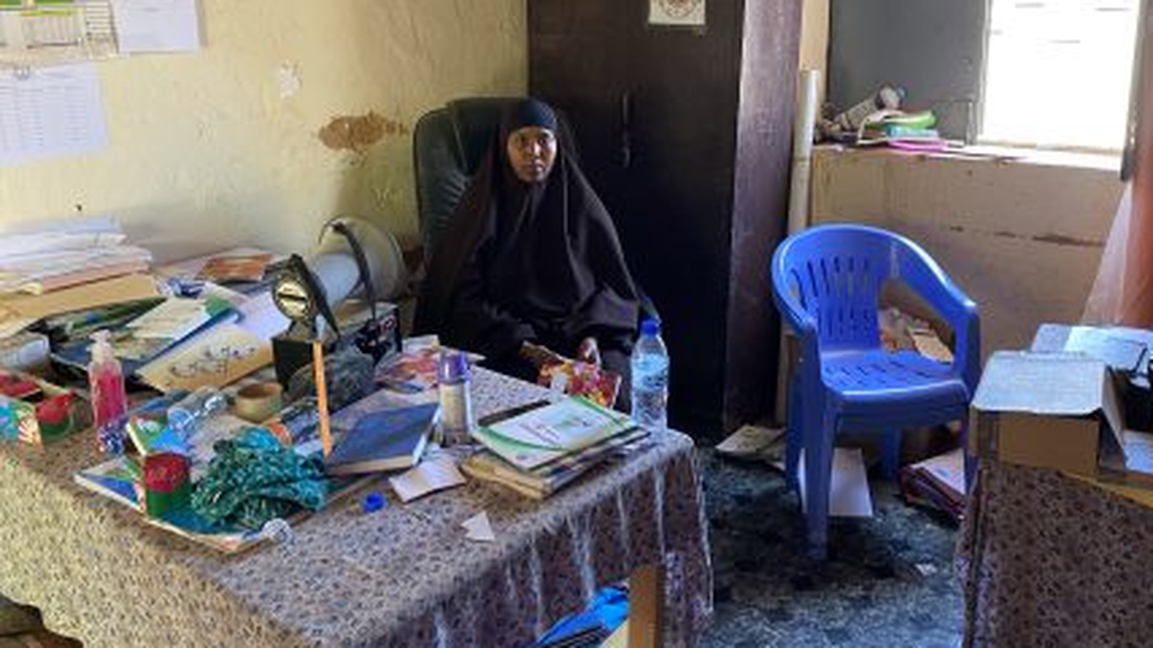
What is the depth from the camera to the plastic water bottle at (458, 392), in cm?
157.7
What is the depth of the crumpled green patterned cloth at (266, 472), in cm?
135.8
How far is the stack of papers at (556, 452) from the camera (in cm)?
149.8
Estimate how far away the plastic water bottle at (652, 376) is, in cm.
224.8
